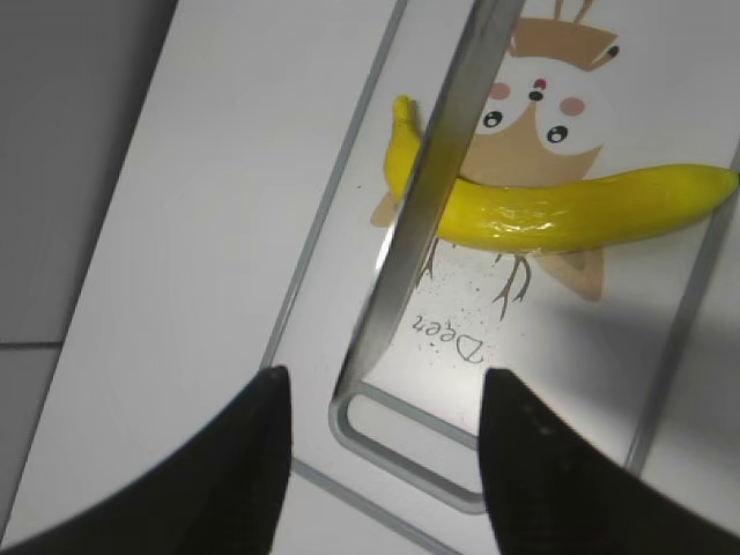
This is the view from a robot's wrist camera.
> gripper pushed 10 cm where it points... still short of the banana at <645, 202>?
Yes.
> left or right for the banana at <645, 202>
Right.
